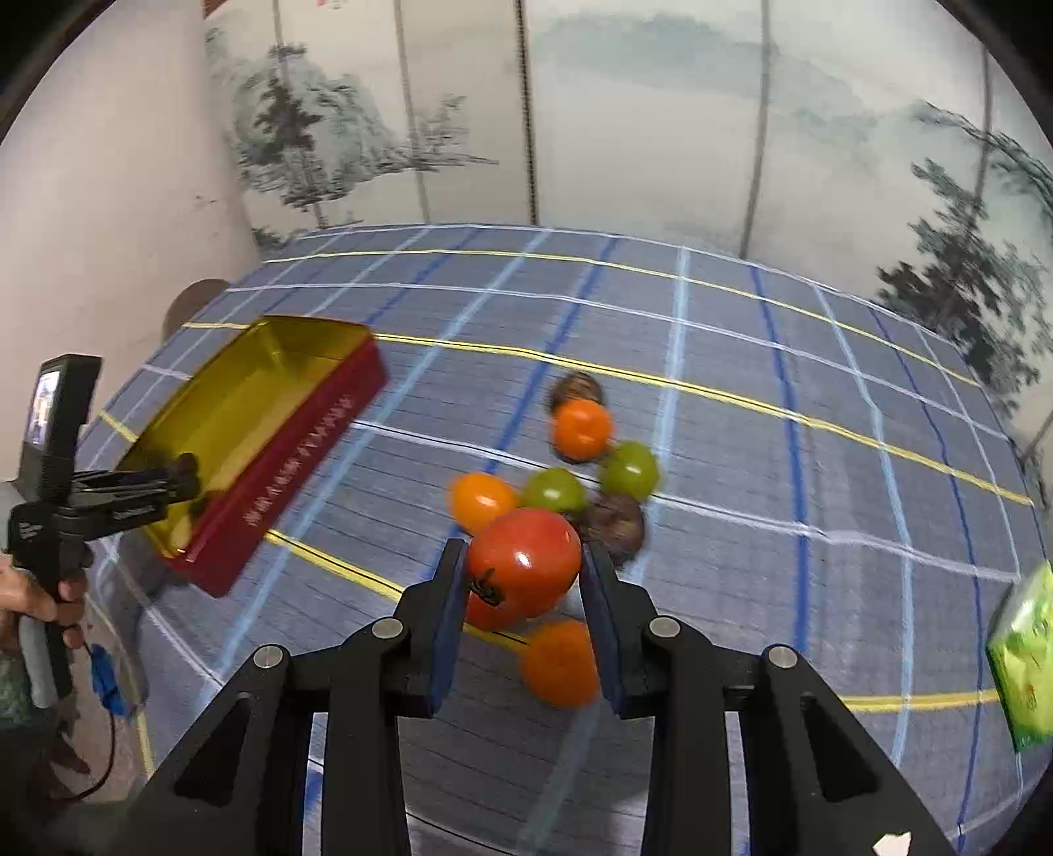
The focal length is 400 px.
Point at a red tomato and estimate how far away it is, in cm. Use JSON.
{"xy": [524, 560], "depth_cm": 10.4}
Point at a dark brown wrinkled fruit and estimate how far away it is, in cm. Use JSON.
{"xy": [612, 521], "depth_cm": 19.9}
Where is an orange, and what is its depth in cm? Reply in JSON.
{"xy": [557, 664], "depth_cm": 15.0}
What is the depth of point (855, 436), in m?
0.26
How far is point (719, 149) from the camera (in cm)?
58.0
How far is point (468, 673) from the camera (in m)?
0.17
